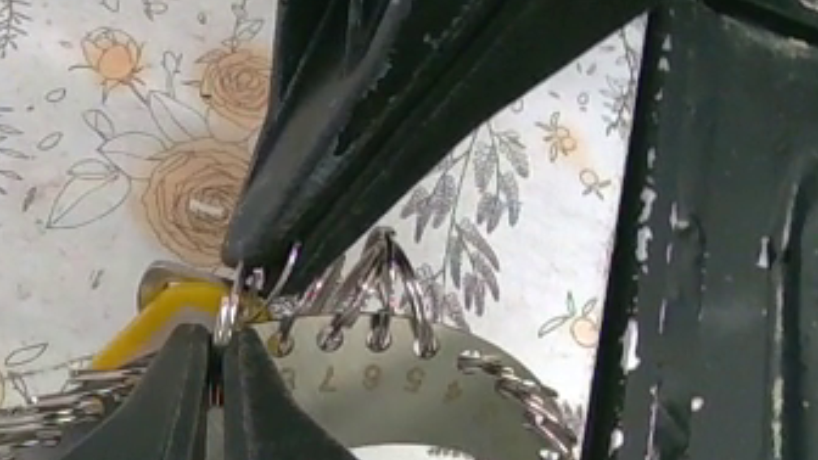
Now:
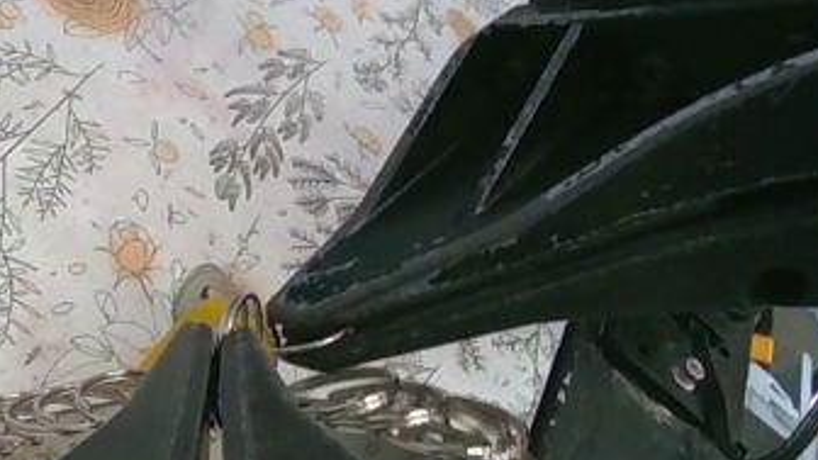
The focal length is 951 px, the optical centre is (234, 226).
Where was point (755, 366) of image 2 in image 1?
out of view
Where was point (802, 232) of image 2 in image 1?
moved
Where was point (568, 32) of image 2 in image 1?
moved
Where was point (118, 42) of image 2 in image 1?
out of view
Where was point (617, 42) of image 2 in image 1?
moved
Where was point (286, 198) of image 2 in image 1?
out of view
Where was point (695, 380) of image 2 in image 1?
out of view
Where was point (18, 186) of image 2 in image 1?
out of view
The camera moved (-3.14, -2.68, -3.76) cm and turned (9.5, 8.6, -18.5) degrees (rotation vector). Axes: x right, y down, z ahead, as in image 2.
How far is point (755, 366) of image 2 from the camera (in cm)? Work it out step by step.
Same point in image 1: out of view, so can't triangulate
Estimated depth ~ 44.3 cm
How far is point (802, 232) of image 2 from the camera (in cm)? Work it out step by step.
Same point in image 1: it moved, so can't triangulate
Estimated depth ~ 14.3 cm
